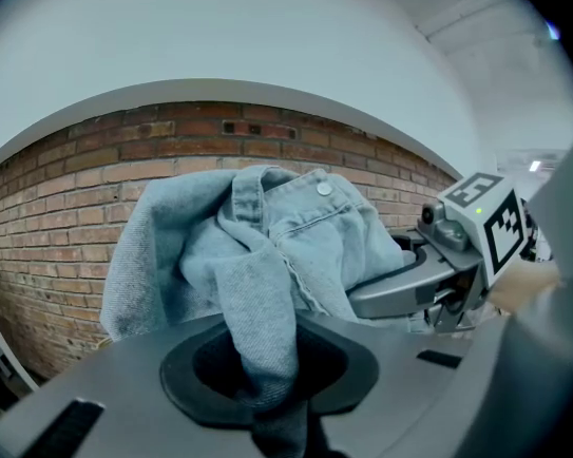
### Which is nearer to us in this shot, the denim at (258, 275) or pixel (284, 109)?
the denim at (258, 275)

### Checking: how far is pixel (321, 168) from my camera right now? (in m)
0.517 metres

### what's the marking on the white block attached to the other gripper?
black and white square tag patterns

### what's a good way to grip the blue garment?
pinch a thick fold or seam firmly and lift slowly so it doesn't slip out.

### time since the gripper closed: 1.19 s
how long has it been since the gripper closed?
1.19 s

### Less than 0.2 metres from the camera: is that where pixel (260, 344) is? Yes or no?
yes

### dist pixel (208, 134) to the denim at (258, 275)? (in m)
0.461 metres

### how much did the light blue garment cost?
can't tell from the photo

